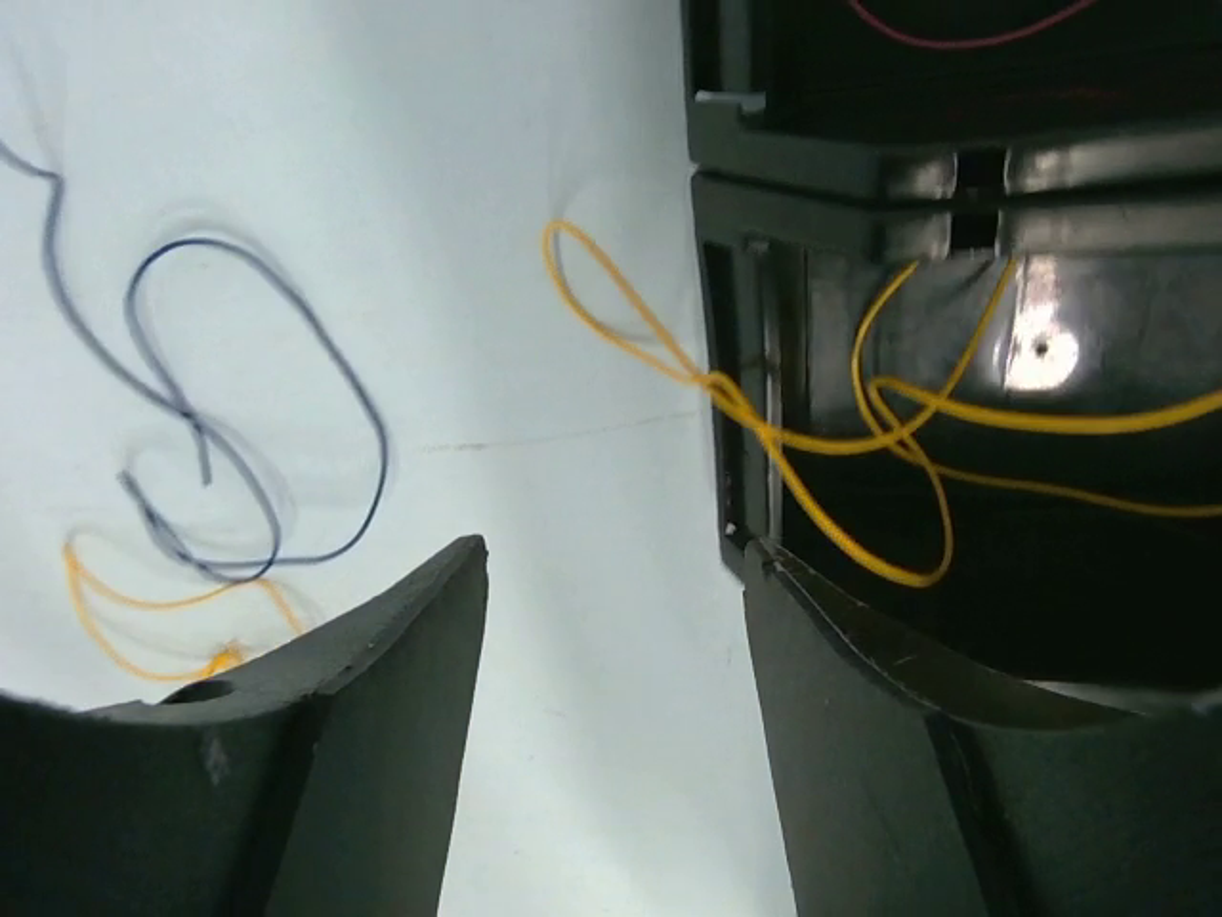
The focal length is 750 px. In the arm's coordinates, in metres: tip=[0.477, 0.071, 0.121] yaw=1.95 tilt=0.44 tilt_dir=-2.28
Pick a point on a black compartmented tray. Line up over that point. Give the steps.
Black compartmented tray: at (1138, 123)
Going straight down, the gripper lands at: (685, 363)
Offset right in the image ≈ 0.078 m
Offset up in the image ≈ 0.078 m
Image right, in the arm's axes = (cos(yaw), sin(yaw)) = (cos(1.95), sin(1.95)) = (-0.370, 0.929)
Image up, in the arm's axes = (-sin(yaw), cos(yaw)) = (-0.929, -0.370)
Move = offset right × image right + offset up × image up = 0.078 × (-0.370, 0.929) + 0.078 × (-0.929, -0.370) = (-0.101, 0.044) m
New position = tip + move = (0.477, 0.071) + (-0.101, 0.044) = (0.376, 0.115) m
Length of the move = √((-0.101)² + 0.044²) = 0.110 m
Lined up before the move (within 0.02 m)? 0.110 ≥ 0.02, so no
